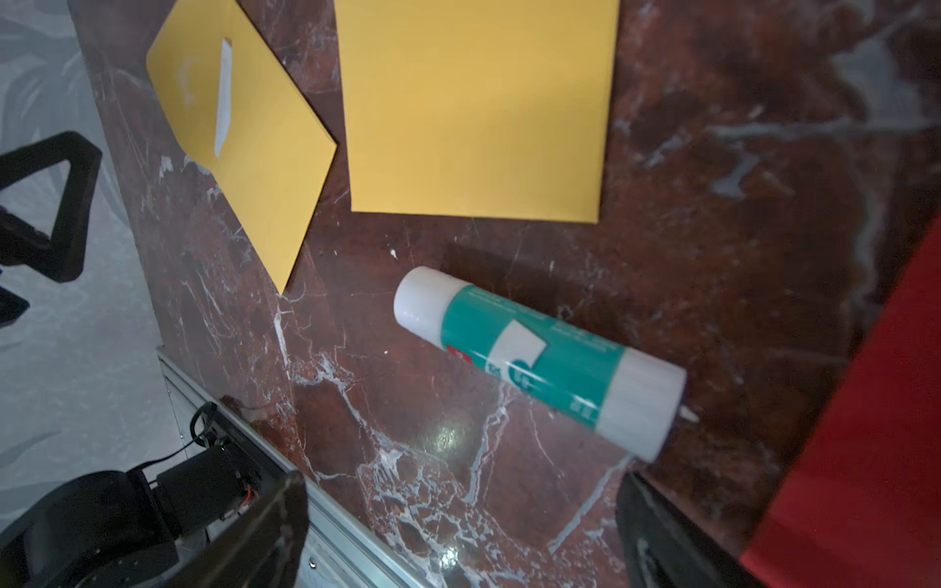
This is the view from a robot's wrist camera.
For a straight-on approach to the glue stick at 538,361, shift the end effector 0.021m to the right and 0.033m up.
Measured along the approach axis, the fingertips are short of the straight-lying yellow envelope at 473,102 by 0.059m.
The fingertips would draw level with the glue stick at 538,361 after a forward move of 0.010m.
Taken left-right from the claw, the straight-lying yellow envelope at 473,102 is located 0.003m to the right.
